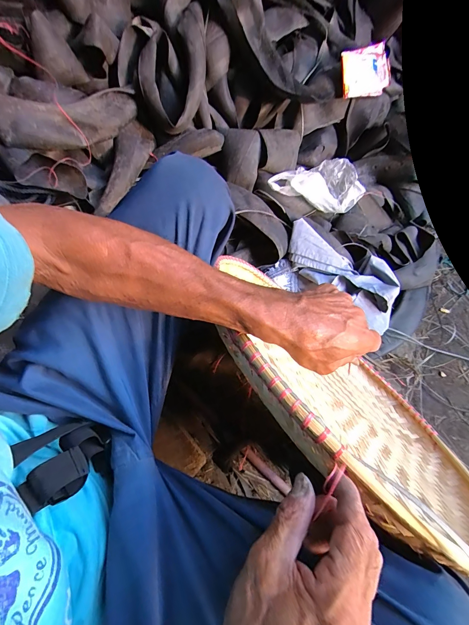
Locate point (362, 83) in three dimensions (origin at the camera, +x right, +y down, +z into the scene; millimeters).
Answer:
(312, -561, 722)

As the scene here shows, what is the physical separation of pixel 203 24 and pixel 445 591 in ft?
3.31

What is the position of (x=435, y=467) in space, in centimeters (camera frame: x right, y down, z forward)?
(36.6, 28.2, 53.8)

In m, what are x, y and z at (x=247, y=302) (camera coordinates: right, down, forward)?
(0.012, -0.010, 0.275)

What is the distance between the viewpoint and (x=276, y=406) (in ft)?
0.91

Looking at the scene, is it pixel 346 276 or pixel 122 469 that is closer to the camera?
pixel 122 469

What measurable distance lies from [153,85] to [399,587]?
35.36 inches

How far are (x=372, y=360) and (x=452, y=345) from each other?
0.787 feet

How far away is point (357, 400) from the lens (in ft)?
2.05

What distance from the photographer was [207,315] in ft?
0.94

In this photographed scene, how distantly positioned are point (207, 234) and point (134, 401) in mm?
211

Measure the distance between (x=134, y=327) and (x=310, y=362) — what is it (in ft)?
0.65

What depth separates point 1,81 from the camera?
577mm

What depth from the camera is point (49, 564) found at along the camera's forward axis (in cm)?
24.2

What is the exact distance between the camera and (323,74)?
0.76 m

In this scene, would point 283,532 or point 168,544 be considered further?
point 168,544

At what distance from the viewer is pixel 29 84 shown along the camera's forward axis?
0.58 meters

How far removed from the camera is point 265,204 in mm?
747

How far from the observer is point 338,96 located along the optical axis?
731 mm

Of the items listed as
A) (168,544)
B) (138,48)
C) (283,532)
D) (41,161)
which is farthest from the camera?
(138,48)

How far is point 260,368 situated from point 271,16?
0.91 meters

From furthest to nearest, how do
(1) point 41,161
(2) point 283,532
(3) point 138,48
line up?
(3) point 138,48, (1) point 41,161, (2) point 283,532

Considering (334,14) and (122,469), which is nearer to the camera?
(122,469)
